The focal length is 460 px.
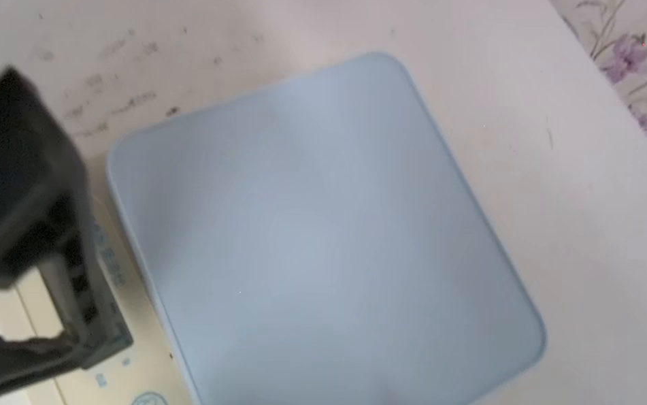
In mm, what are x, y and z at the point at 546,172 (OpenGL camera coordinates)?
(108, 12, -267)

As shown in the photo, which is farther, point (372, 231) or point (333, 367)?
point (372, 231)

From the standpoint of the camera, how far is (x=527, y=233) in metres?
0.249

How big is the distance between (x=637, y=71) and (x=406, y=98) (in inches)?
7.84

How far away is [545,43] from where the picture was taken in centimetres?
29.9

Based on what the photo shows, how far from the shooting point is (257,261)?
150 mm

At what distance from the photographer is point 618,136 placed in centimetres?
29.6

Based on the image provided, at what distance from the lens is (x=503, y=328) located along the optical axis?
17.9 cm

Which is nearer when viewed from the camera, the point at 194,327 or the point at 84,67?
the point at 194,327

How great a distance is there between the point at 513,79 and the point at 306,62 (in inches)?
4.61

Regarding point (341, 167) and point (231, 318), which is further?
point (341, 167)

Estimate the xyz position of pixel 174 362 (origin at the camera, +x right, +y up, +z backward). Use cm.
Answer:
(-4.8, -4.9, -13.9)

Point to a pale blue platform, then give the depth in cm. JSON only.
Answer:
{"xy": [324, 282], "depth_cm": 15.7}

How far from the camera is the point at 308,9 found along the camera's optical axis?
0.241 metres

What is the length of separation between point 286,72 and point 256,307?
0.118 metres

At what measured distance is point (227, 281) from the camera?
144 mm

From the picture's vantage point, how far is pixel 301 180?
0.547ft

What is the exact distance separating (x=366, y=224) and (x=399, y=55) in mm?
115
